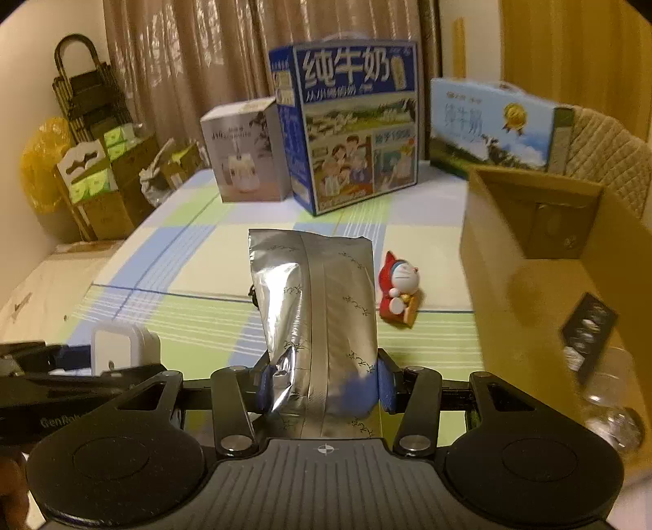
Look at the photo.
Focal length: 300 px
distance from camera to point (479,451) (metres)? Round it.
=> about 0.05 metres
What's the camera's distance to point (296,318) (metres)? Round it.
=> about 0.13 metres
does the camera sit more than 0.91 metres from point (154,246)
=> no
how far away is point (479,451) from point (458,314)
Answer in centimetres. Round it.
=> about 29 centimetres
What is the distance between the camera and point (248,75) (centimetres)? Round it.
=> about 124 centimetres
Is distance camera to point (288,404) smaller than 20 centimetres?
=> yes
